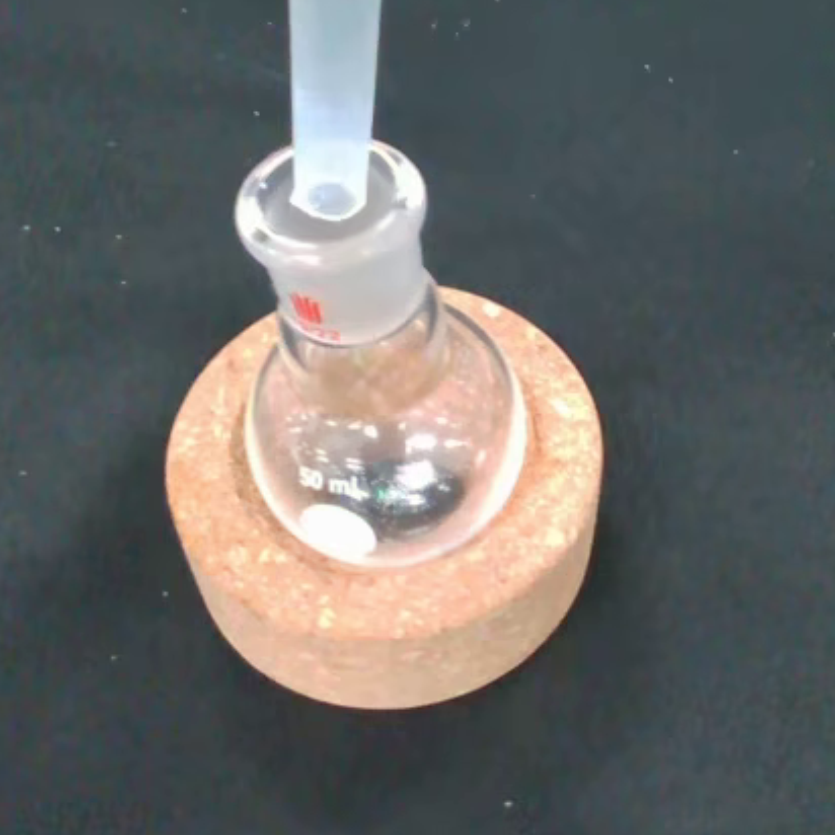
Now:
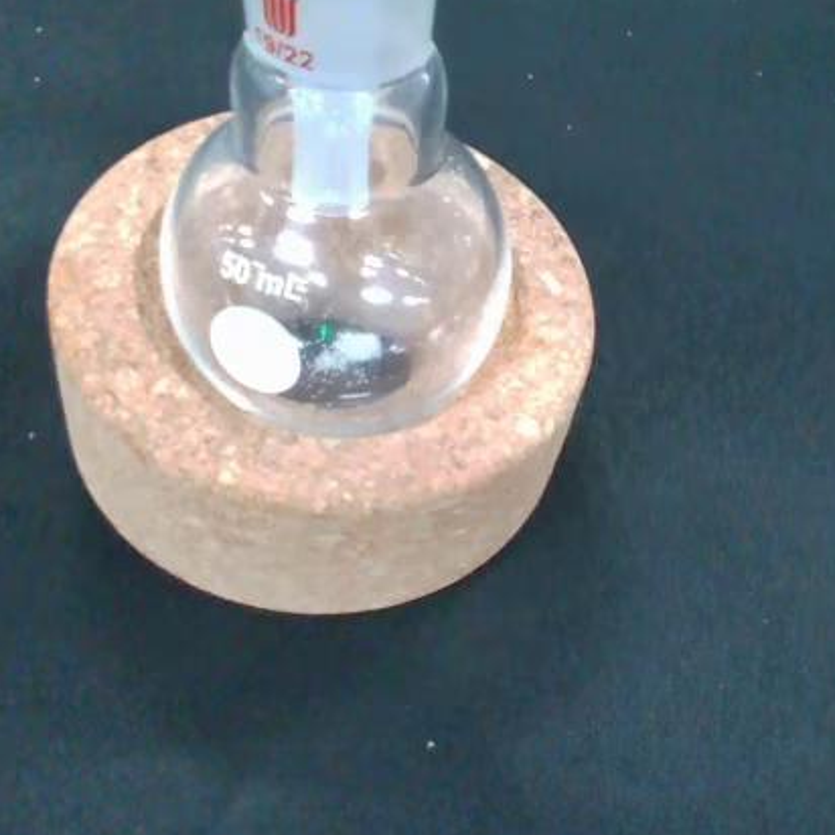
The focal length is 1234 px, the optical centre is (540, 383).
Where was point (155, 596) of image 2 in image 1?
[278, 712]
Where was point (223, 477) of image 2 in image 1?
[322, 622]
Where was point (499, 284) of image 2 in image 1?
[510, 424]
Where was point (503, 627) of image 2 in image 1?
[559, 697]
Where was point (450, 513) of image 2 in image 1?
[497, 619]
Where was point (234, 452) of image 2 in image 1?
[327, 601]
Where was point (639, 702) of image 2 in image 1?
[678, 745]
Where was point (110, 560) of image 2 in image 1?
[240, 687]
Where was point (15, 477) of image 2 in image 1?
[157, 630]
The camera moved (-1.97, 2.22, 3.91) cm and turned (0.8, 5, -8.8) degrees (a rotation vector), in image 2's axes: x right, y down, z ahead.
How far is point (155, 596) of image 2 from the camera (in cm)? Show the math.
Same point in image 1: (278, 712)
Lens distortion: small
Corrected for the turn = (278, 712) rotated by (-0.8, -5, 8.8) degrees = (112, 685)
Parallax in y = 685 - 596 = 89 px
Pixels from centre = 685 - 383 = 302 px
Depth = (focal length · move down - pixels from centre · move ahead) / parallax = (1234 · 2.22 - 302 · 3.91) / 89 = (2739.48 - 1180.82) / 89 = 1558.66 / 89 = 17.5 cm
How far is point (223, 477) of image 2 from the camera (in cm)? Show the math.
Same point in image 1: (322, 622)
Lens distortion: small
Corrected for the turn = (322, 622) rotated by (-0.8, -5, 8.8) degrees = (172, 600)
Parallax in y = 600 - 477 = 123 px
Pixels from centre = 600 - 383 = 217 px
Depth = (focal length · move down - pixels from centre · move ahead) / parallax = (1234 · 2.22 - 217 · 3.91) / 123 = (2739.48 - 848.47) / 123 = 1891.01 / 123 = 15.4 cm
